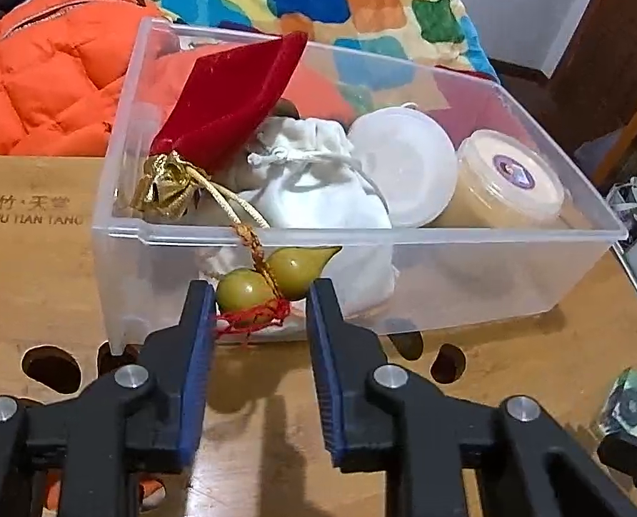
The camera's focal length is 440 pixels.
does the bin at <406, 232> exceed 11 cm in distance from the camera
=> yes
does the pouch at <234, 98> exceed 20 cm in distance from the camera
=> no
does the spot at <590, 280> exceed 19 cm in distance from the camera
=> yes
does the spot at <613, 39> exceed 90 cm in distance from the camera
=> yes
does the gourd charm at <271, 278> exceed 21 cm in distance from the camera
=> no
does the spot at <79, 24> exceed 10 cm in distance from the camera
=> yes
